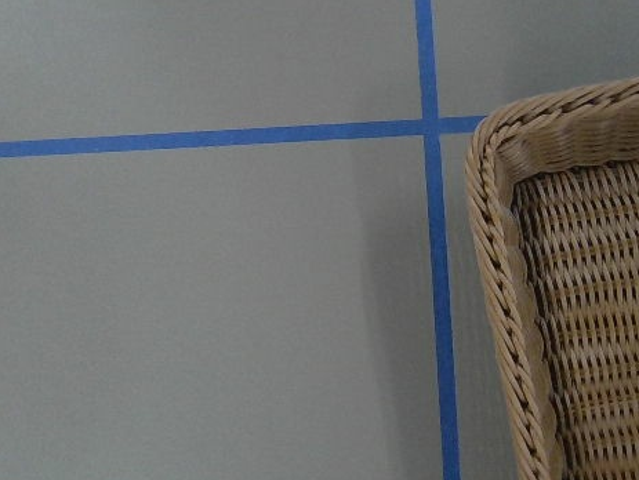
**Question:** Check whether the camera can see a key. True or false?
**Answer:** false

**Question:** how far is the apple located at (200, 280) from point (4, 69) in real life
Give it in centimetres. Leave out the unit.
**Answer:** not visible

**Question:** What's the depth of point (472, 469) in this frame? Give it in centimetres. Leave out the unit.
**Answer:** 38.4

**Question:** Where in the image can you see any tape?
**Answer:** (442, 301)

